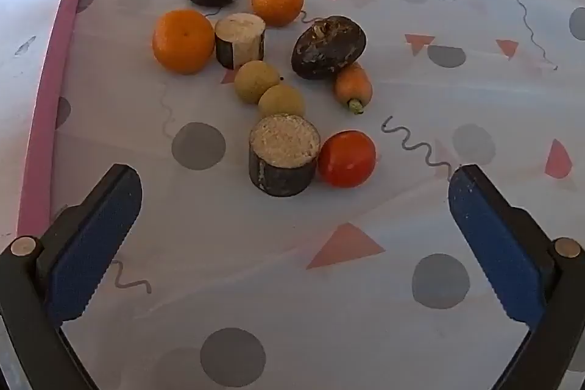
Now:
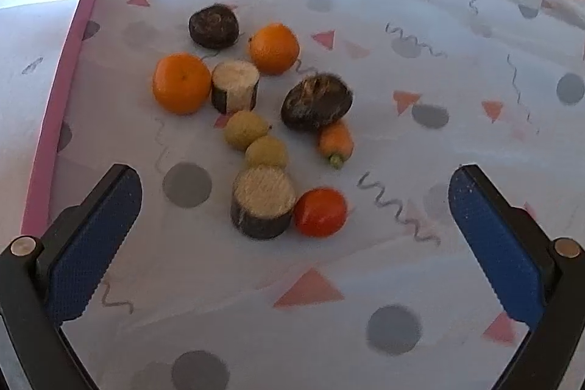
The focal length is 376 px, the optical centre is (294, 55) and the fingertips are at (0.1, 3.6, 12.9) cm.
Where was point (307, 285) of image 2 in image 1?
[341, 241]
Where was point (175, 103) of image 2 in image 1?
[179, 62]
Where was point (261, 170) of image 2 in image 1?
[278, 119]
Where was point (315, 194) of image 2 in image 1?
[339, 138]
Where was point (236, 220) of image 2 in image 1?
[255, 177]
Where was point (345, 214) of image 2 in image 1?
[374, 159]
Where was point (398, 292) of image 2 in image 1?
[440, 240]
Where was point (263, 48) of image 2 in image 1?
out of view
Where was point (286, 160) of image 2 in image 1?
[303, 107]
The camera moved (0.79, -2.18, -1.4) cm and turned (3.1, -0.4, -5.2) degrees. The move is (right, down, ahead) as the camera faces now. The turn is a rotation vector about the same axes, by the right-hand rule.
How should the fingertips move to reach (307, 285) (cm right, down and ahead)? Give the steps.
In image 1: (341, 241)
Lens distortion: large, but it has little effect on this depth
Corrected for the turn = (341, 241) rotated by (-3.1, 0.4, 5.2) degrees = (327, 271)
Shift in x = 327 - 307 = 20 px
Pixels from centre = 327 - 294 = 33 px
Depth = (focal length * move right - pixels from centre * move ahead) / shift = (376 * 0.79 - 33 * (-1.4)) / 20 = (297.04 - (-46.2)) / 20 = 343.24 / 20 = 17.2 cm
Right of the camera: about 0.7 cm
Down from the camera: about 12.2 cm
From the fingertips = (right, down, depth) - fingertips = (0.7, 12.2, 17.2) - (0.1, 3.6, 12.9) = (0.6, 8.6, 4.3) cm
Would the fingertips close on that exact spot? no
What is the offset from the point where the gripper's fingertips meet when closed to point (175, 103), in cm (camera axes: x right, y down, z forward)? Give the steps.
In image 1: (179, 62)
Lens distortion: too large to triangulate
Depth: about 23.7 cm
Right of the camera: about -7.8 cm
Down from the camera: about 3.2 cm
From the fingertips = (right, down, depth) - fingertips = (-7.8, 3.2, 23.7) - (0.1, 3.6, 12.9) = (-7.9, -0.4, 10.8) cm
Would the fingertips close on that exact spot? no
